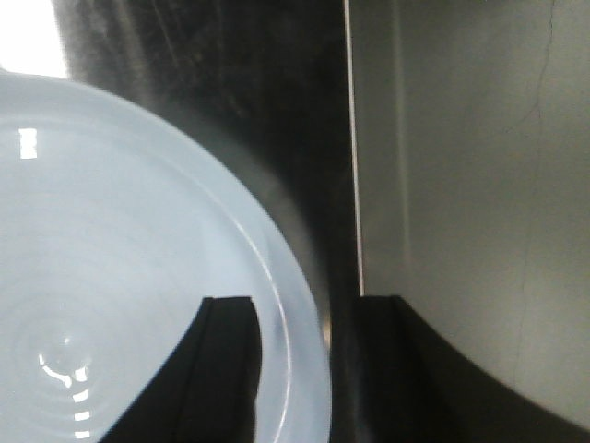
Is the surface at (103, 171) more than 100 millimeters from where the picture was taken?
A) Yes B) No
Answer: A
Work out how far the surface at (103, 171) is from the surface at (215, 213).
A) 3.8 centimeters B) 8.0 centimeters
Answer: A
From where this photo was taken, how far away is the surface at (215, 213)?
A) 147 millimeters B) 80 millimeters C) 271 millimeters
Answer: A
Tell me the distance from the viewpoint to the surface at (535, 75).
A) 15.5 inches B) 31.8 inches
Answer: B
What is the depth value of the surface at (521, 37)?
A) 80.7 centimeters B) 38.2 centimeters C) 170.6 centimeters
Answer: A
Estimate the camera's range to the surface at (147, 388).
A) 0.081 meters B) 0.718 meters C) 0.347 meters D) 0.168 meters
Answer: A
